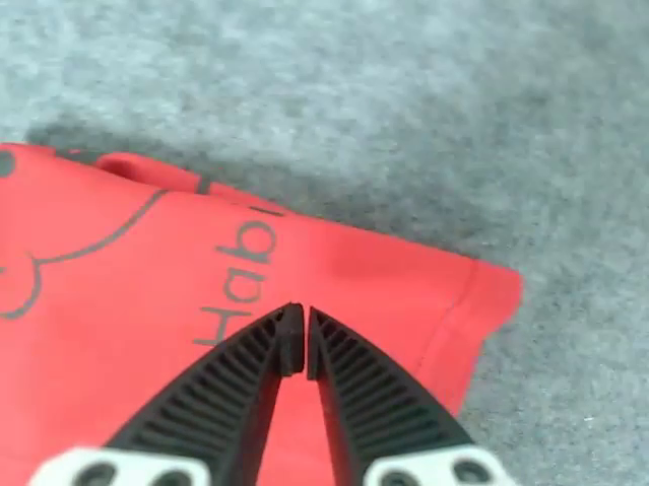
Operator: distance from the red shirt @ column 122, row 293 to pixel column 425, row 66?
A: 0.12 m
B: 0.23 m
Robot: A
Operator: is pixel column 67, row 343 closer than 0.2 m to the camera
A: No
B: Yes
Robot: B
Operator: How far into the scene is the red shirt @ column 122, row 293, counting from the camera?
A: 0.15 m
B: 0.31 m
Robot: A
